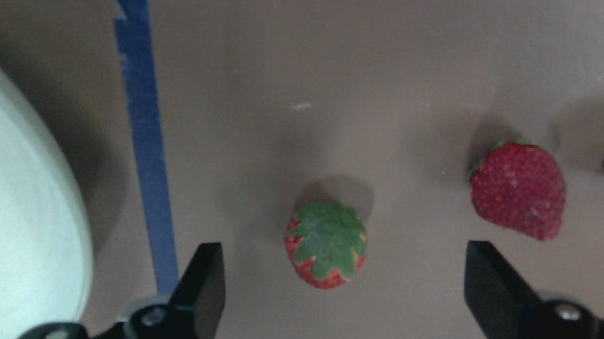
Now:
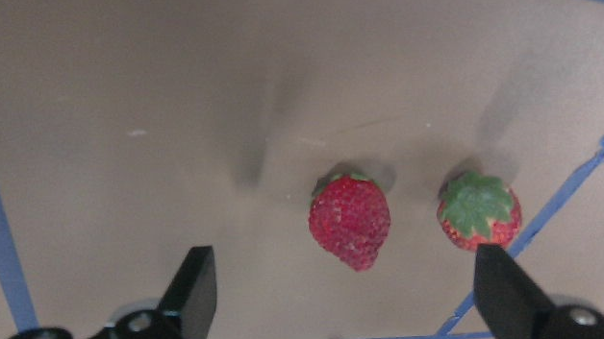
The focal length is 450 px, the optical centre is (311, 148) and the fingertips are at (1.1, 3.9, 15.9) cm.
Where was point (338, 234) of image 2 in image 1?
[515, 201]
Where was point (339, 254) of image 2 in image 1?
[518, 224]
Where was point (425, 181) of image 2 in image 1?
[588, 147]
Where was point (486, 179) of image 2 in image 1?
out of view
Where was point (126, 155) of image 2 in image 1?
[289, 132]
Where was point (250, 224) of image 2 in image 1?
[401, 206]
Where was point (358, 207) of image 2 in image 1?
[534, 171]
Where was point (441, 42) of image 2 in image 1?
out of view
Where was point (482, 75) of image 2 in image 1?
out of view
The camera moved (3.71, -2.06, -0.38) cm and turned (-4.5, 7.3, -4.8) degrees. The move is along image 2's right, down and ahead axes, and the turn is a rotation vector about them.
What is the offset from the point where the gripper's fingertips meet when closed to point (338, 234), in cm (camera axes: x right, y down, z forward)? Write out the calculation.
Same point in image 1: (515, 201)
Lens distortion: small
Without the rotation = (515, 201) rotated by (4.5, -7.3, 4.8) degrees = (445, 177)
Shift in x = 445 - 338 = 107 px
Pixels from centre = 445 - 311 = 134 px
Depth = (focal length · move right - pixels from centre · move ahead) / shift = (450 · 3.71 - 134 · (-0.38)) / 107 = (1669.5 - (-50.92)) / 107 = 1720.42 / 107 = 16.1 cm
Right of the camera = (x - centre x) · depth / focal length = (338 - 311) · 16.1 / 450 = 1.0 cm
Down from the camera = (y - centre y) · depth / focal length = (234 - 148) · 16.1 / 450 = 3.1 cm
Offset = (right, down, depth) - fingertips = (1.0, 3.1, 16.1) - (1.1, 3.9, 15.9) = (-0.1, -0.8, 0.2) cm
Between the fingers? yes
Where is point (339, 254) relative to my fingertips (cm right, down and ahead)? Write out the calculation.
Same point in image 1: (518, 224)
Lens distortion: small
Without the rotation = (518, 224) rotated by (4.5, -7.3, 4.8) degrees = (445, 199)
Shift in x = 445 - 339 = 106 px
Pixels from centre = 445 - 311 = 134 px
Depth = (focal length · move right - pixels from centre · move ahead) / shift = (450 · 3.71 - 134 · (-0.38)) / 106 = (1669.5 - (-50.92)) / 106 = 1720.42 / 106 = 16.2 cm
Right of the camera = (x - centre x) · depth / focal length = (339 - 311) · 16.2 / 450 = 1.0 cm
Down from the camera = (y - centre y) · depth / focal length = (254 - 148) · 16.2 / 450 = 3.8 cm
Offset = (right, down, depth) - fingertips = (1.0, 3.8, 16.2) - (1.1, 3.9, 15.9) = (-0.1, -0.1, 0.3) cm
Between the fingers? yes
